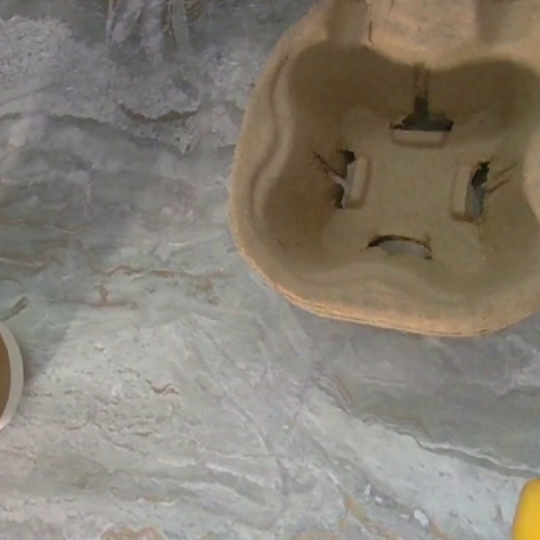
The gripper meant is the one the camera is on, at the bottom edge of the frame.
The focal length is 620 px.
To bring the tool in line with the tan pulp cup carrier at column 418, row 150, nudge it right.
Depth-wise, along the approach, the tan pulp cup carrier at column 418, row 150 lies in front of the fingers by 6.1 inches.
